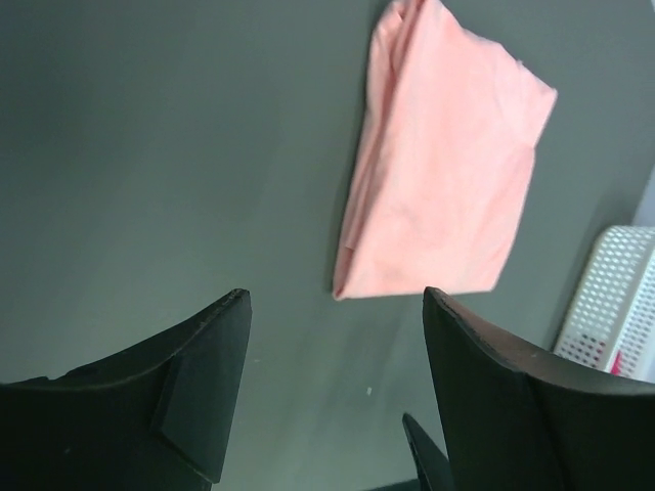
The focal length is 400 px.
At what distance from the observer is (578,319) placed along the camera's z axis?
626mm

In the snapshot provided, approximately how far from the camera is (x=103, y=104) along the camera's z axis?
20.2 centimetres

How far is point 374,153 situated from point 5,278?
0.231m

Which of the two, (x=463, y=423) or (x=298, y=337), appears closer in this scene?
(x=463, y=423)

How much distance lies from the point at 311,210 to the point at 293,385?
0.147 meters

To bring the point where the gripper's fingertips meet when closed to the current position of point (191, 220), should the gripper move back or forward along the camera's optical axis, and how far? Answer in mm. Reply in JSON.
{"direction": "forward", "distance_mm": 96}

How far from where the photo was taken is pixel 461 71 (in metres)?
0.317

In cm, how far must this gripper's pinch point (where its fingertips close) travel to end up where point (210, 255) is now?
13.5

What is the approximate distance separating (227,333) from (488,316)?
17.51 inches

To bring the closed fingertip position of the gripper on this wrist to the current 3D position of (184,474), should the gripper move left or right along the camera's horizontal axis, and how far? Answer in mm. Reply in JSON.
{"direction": "left", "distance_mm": 34}

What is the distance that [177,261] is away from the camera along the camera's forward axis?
9.69 inches

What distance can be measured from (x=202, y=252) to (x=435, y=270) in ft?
0.670

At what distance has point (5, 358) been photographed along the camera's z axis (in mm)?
206

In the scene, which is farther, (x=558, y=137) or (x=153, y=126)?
(x=558, y=137)

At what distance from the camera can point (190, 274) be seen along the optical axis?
9.97 inches

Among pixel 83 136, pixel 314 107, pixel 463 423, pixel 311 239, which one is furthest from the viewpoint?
pixel 311 239

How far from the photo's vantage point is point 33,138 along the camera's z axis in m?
0.189

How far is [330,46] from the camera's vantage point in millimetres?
269

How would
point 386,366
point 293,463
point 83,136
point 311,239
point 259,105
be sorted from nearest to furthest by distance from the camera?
point 83,136, point 259,105, point 311,239, point 293,463, point 386,366

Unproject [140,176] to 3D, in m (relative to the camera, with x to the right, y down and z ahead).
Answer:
(-0.107, -0.039, 0.221)

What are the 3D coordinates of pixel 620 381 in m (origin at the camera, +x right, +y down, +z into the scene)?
(0.048, 0.022, 0.065)

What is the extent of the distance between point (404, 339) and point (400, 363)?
28mm

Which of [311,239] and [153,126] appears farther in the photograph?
[311,239]

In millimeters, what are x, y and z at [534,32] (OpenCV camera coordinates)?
(207, -219, 404)

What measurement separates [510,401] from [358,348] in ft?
0.986

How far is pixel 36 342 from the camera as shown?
0.212 m

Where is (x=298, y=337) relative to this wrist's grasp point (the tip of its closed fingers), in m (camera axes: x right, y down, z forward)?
(-0.028, 0.054, 0.171)
